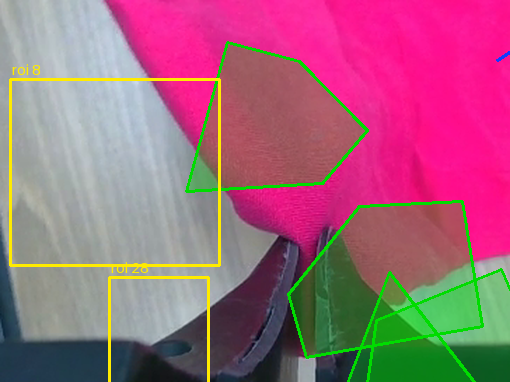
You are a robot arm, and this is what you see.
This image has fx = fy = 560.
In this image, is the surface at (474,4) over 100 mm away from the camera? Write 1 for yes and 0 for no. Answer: 1
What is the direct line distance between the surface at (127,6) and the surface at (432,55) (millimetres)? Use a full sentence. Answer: A string stretched from the surface at (127,6) to the surface at (432,55) would measure 231 mm.
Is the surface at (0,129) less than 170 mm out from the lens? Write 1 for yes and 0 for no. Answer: 0
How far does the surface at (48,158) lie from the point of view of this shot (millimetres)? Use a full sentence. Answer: The depth of the surface at (48,158) is 368 mm.
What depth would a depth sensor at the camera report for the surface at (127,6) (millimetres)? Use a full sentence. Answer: The surface at (127,6) appears at a camera distance of 161 mm.
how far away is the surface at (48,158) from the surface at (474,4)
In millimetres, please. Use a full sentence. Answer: The straight-line distance between the surface at (474,4) and the surface at (48,158) is 287 mm.
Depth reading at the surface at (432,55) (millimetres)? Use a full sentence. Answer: The range from the camera to the surface at (432,55) is 336 mm.
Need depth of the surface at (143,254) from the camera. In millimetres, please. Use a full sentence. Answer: The distance between the lens and the surface at (143,254) is 360 mm.
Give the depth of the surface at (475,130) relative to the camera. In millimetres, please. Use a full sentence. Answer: The camera is separated from the surface at (475,130) by 333 mm.
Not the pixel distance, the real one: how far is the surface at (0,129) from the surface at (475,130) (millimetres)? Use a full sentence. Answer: The segment joining the surface at (0,129) and the surface at (475,130) has a length of 300 mm.
